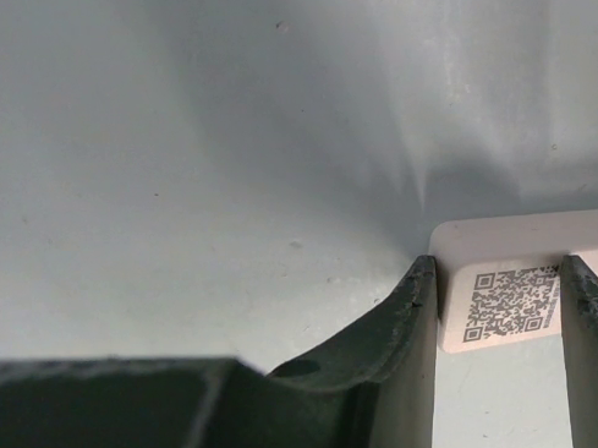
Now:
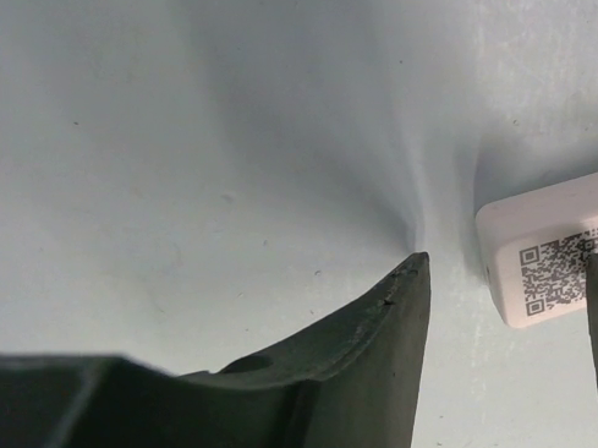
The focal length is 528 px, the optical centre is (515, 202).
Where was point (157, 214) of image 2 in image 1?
[232, 271]
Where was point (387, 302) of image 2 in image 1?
on the gripper
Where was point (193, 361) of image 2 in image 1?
hidden
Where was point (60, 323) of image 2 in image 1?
hidden
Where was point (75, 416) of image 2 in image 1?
on the gripper
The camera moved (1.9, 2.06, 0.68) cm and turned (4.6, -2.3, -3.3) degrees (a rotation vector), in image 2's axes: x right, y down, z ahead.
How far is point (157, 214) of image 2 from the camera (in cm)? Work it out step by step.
Same point in image 1: (232, 271)
Lens distortion: small
Corrected for the turn = (232, 271) rotated by (-4.6, 2.3, 3.3) degrees = (251, 297)
Disparity in x = 251 - 157 = 94 px
Pixels from centre = 251 - 515 = -264 px
Depth = (focal length * move right - pixels from centre * move ahead) / disparity = (528 * 1.9 - (-264) * 0.68) / 94 = (1003.2 - (-179.52)) / 94 = 1182.72 / 94 = 12.6 cm
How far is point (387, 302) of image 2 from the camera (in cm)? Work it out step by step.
Same point in image 1: it moves with the camera, so can't triangulate
Estimated depth ≈ 10.6 cm
